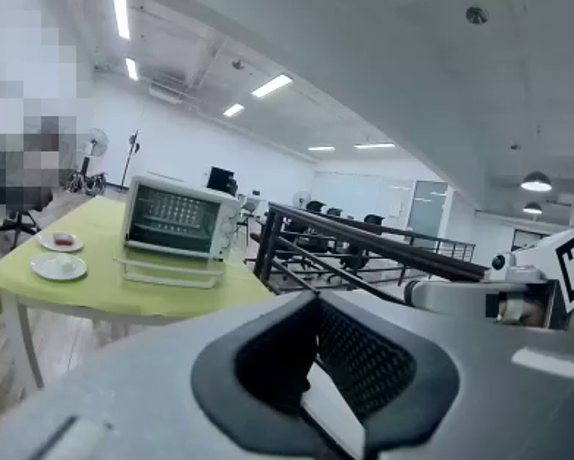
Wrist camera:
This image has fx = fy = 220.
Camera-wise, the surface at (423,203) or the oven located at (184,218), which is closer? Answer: The oven located at (184,218).
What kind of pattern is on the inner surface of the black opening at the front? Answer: It has a repeating grid of small raised or dimpled marks.
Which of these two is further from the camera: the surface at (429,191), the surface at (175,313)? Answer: The surface at (429,191).
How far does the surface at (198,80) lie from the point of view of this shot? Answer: Around 4.68 metres.
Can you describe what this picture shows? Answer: A gripper's view of a bright indoor room shows a yellow-green table holding a small appliance and two white plates, with dark railings and office chairs behind it.
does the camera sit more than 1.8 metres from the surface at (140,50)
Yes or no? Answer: Yes.
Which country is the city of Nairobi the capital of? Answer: Kenya
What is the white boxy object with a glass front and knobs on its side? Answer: It is a toaster oven with its door open.
